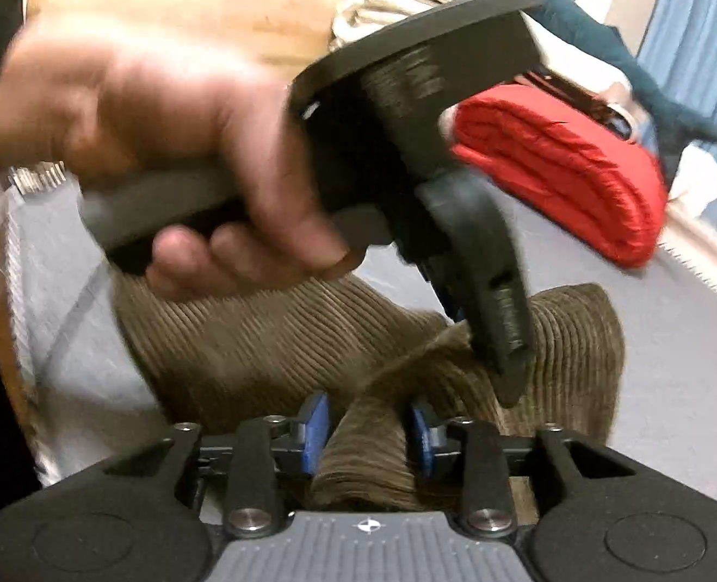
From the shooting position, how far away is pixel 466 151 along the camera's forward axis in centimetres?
98.0

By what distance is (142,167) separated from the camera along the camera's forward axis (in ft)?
0.434

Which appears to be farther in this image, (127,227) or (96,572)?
(127,227)

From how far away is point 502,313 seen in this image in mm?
126

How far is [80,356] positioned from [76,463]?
11.0 cm

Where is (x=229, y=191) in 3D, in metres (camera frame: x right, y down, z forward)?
(-0.044, -0.035, 0.133)

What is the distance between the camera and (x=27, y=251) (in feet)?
1.210

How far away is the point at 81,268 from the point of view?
37.7 cm

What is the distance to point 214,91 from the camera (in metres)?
0.115

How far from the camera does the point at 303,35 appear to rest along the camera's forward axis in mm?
1177

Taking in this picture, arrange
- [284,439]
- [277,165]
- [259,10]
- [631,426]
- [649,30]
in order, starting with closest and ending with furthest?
[284,439] < [277,165] < [631,426] < [259,10] < [649,30]

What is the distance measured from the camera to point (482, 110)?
897mm

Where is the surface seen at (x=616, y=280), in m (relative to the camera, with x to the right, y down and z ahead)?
(0.528, -0.027, 0.716)

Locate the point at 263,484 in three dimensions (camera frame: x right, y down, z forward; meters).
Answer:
(-0.018, 0.035, 0.068)

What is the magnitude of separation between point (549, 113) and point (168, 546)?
0.974 m

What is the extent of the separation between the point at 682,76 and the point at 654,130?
109.0 centimetres

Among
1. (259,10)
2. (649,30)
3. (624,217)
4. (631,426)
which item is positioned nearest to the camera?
(631,426)

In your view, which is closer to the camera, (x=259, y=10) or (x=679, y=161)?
(x=679, y=161)

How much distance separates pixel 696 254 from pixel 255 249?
1.457 meters

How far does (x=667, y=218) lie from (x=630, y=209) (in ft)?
2.017

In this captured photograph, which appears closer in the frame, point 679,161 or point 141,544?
point 141,544

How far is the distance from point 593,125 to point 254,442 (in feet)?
3.196

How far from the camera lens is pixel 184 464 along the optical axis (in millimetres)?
72
